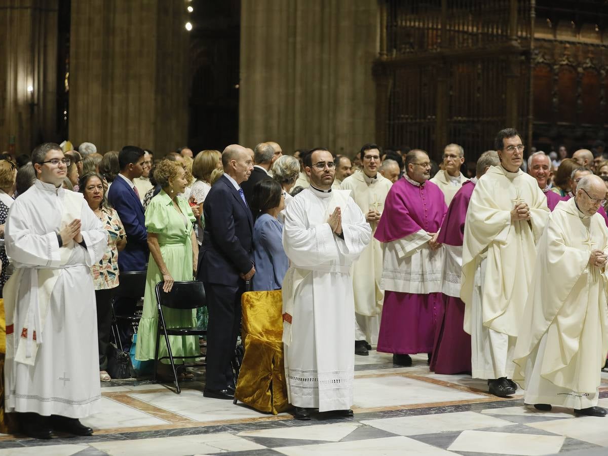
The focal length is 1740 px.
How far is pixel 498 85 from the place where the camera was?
2510 centimetres

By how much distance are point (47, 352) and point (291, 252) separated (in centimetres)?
193

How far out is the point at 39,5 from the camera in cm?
4370

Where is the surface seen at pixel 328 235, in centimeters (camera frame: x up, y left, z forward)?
(-5, -16, 1135)

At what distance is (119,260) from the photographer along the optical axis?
14.8m

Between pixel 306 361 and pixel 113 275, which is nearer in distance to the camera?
pixel 306 361

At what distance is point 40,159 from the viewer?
34.5 feet

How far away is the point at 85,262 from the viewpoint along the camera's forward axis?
10.5 meters

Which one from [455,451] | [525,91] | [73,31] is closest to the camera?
[455,451]

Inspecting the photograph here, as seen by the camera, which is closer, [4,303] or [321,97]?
[4,303]

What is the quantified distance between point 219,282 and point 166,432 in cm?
200

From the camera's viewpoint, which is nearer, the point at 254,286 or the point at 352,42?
the point at 254,286

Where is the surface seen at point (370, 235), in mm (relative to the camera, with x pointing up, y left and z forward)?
(-53, -453, 11820)

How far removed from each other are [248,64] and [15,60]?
52.8 feet

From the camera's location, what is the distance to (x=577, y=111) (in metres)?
29.4

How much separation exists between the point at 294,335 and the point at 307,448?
5.12ft

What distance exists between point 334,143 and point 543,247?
52.5ft

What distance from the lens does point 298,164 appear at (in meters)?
15.1

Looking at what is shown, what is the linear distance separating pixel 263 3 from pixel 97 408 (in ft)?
60.3

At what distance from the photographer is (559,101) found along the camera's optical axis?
29.8 m

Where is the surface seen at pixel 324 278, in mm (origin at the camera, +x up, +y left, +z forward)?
(-335, -135, 11448)

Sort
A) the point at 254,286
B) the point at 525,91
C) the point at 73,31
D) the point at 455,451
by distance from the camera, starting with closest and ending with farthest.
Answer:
1. the point at 455,451
2. the point at 254,286
3. the point at 525,91
4. the point at 73,31

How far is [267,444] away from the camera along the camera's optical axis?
10128mm
